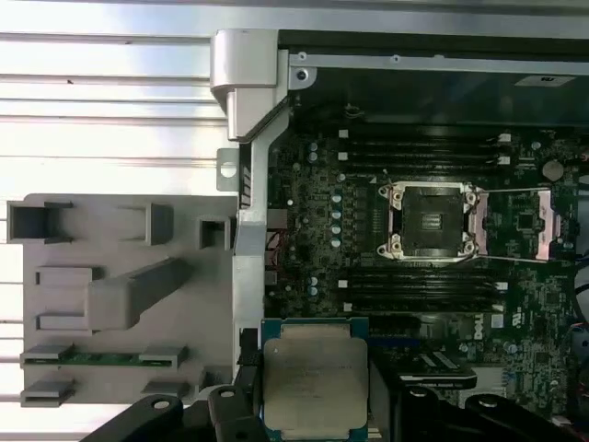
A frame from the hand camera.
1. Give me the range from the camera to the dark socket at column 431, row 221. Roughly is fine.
About 34cm.
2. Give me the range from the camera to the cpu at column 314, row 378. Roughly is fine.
About 14cm.
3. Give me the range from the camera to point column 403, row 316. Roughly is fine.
About 35cm.
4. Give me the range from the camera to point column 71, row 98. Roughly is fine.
About 36cm.
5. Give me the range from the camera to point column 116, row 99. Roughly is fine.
About 36cm.
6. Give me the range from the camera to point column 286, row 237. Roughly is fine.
About 34cm.
